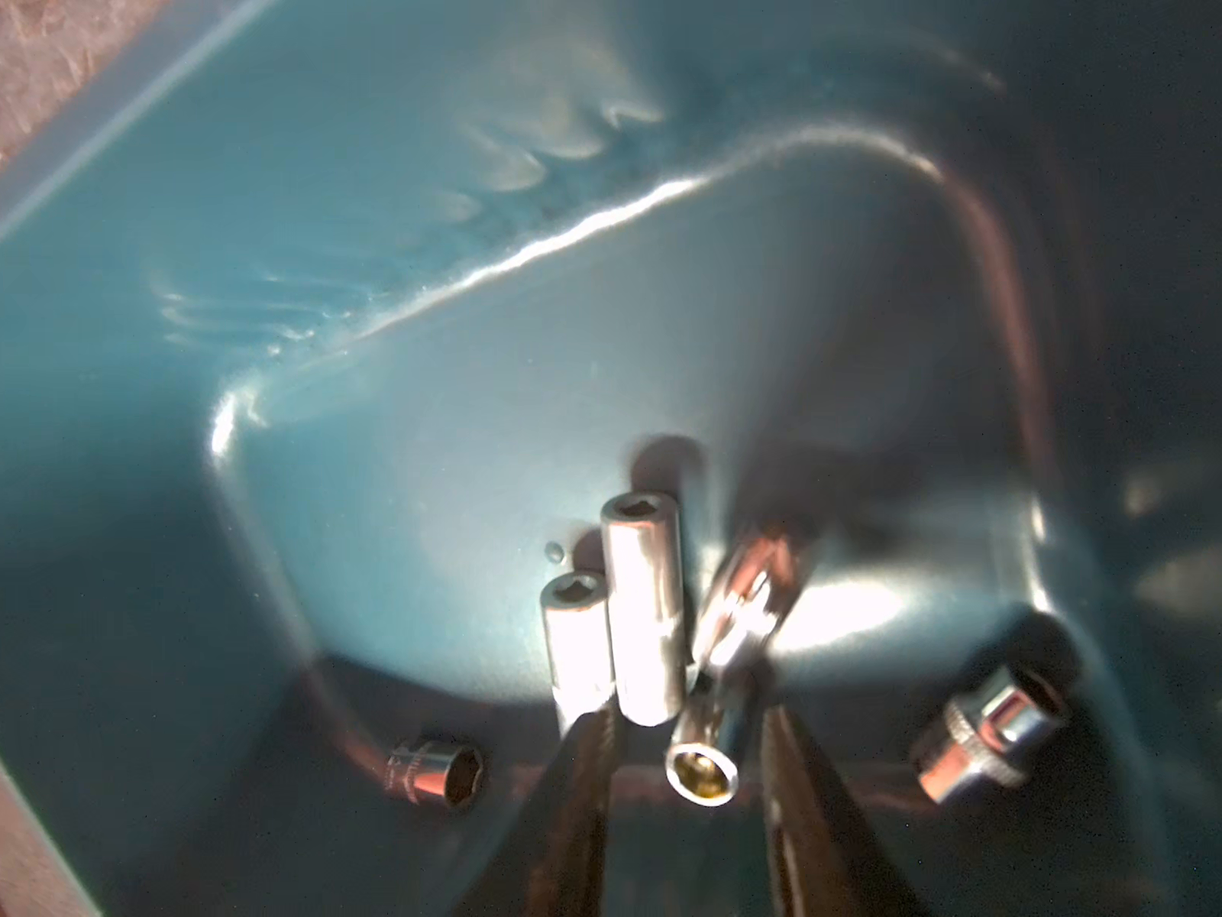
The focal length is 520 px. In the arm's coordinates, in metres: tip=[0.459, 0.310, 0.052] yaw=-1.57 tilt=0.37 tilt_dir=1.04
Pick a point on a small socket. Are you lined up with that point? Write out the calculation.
Small socket: at (702, 766)
Where the gripper would land: (711, 669)
Offset right in the image ≈ 0.001 m
Offset up in the image ≈ -0.016 m
Image right, in the arm's axes = (cos(yaw), sin(yaw)) = (cos(-1.57), sin(-1.57)) = (0.001, -1.000)
Image up, in the arm's axes = (-sin(yaw), cos(yaw)) = (1.000, 0.001)
Move = offset right * image right + offset up * image up = 0.001 * (0.001, -1.000) + (-0.016) * (1.000, 0.001) = (-0.016, -0.001) m
Goal = tip + move = (0.459, 0.310) + (-0.016, -0.001) = (0.443, 0.309) m
Distance to move = sqrt((-0.016)^2 + (-0.001)^2) = 0.016 m
Lined up (within 0.02 m)? 0.016 < 0.02, so yes
